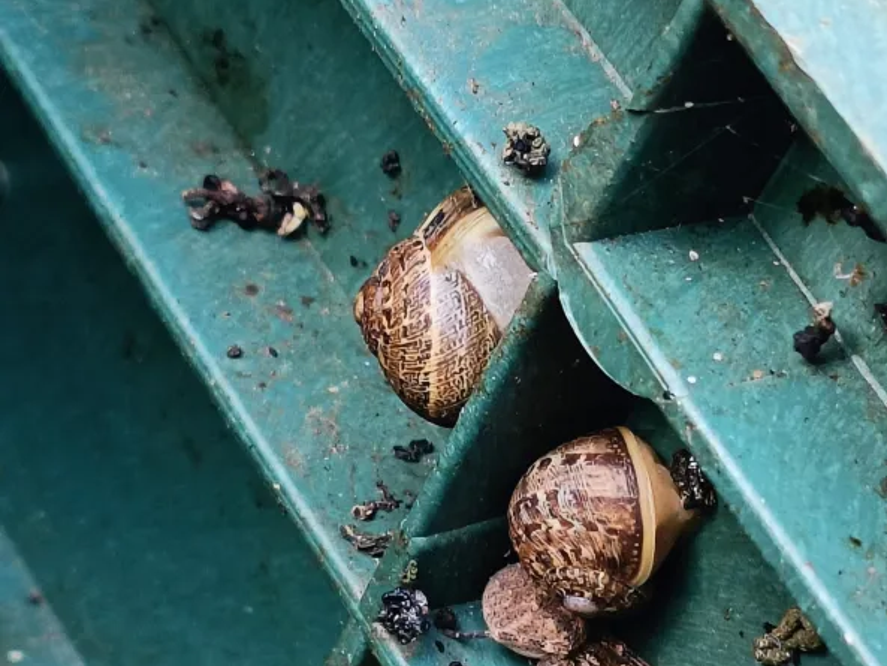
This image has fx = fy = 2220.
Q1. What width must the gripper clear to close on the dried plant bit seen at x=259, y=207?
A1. 0.8 centimeters

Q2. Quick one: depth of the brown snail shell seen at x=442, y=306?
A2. 26.9 centimeters

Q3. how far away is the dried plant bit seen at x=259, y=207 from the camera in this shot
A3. 30.0 centimeters

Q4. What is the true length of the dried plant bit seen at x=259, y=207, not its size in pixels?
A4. 1.9 centimeters

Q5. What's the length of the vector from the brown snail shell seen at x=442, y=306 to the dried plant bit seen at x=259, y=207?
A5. 4.5 centimeters

